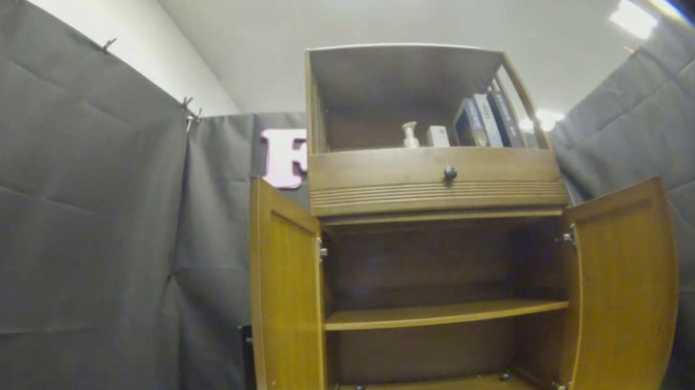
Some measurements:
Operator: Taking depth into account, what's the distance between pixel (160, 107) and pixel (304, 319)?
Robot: approx. 1.40 metres
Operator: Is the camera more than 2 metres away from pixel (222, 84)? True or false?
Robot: true
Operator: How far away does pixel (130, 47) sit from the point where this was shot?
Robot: approx. 1.35 metres
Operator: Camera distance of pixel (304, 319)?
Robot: approx. 0.48 metres
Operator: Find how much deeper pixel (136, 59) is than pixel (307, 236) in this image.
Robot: approx. 0.83 metres
